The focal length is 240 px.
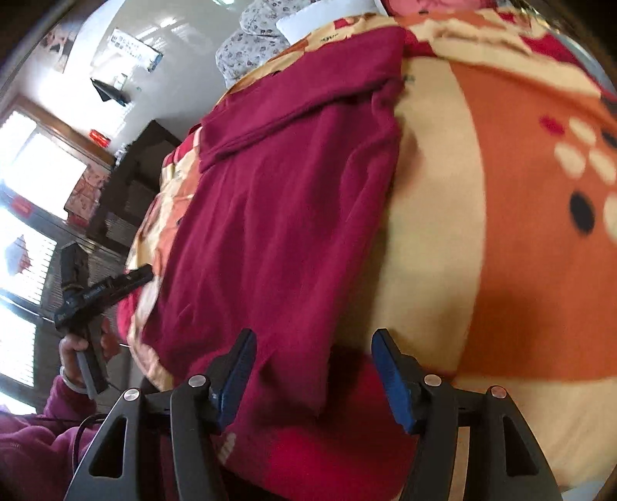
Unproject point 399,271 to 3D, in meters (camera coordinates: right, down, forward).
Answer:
(0.058, 0.001, 0.139)

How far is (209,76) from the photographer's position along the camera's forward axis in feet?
3.690

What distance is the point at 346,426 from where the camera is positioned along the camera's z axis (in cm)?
11.6

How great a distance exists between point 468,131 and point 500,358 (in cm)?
17.5

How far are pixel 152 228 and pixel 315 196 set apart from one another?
505 mm

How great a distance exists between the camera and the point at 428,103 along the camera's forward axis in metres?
0.171

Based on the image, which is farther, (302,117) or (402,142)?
(302,117)

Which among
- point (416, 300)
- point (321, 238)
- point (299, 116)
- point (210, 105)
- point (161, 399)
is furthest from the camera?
point (210, 105)

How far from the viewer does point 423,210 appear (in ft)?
0.469

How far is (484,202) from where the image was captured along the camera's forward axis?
119 millimetres

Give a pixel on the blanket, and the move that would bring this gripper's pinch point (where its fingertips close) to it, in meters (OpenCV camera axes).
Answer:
[501, 231], offset (0.118, -0.060, -0.022)

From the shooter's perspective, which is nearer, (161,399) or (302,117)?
(161,399)

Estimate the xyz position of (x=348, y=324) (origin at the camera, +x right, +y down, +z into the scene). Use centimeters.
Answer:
(2.7, 3.4, 14.5)

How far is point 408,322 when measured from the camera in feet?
0.409

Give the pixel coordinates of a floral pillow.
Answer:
(254, 42)

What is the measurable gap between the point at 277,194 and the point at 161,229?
1.214 ft

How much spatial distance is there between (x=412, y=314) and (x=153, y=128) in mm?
2277

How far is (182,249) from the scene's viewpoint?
0.315 m

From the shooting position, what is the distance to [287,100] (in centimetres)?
27.3
